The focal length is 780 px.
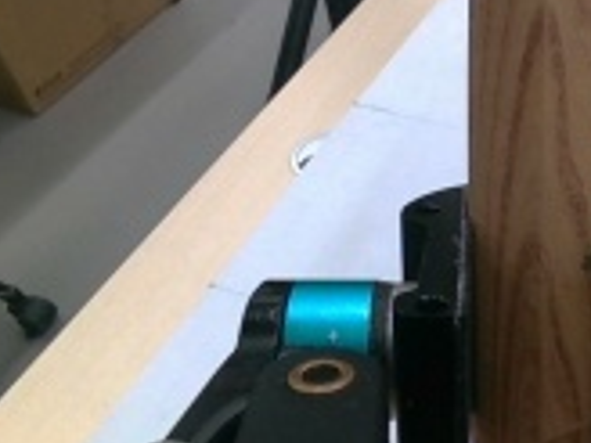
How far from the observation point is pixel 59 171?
5.548 ft

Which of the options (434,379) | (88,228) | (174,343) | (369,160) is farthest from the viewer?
(88,228)

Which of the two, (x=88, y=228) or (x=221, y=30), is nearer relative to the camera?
(x=88, y=228)

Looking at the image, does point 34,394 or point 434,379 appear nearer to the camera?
point 434,379

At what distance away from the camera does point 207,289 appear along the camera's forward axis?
55.5cm

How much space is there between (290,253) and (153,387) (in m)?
0.124

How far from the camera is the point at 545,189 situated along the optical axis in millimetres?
82

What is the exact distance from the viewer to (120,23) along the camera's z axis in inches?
76.27

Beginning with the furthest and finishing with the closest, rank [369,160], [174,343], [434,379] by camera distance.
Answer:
[369,160], [174,343], [434,379]

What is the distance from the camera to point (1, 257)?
1.553 metres

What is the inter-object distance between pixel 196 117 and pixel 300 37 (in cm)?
30.6

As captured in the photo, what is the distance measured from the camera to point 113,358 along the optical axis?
1.787 feet

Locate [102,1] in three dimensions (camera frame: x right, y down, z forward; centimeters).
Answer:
(-41.4, -49.2, 187.3)

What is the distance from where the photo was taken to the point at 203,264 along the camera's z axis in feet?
1.919

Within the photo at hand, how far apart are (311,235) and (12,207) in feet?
3.962

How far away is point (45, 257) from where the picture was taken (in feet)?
5.015

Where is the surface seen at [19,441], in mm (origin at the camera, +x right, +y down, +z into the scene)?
(-161, 133, 520)

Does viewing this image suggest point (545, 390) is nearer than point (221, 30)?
Yes

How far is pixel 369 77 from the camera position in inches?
27.58

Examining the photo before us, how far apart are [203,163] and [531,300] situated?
154.3cm

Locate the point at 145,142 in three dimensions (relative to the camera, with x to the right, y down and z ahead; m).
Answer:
(-0.291, -0.162, 1.696)

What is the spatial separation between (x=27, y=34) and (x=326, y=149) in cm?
129.0

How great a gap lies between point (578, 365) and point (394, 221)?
0.475m
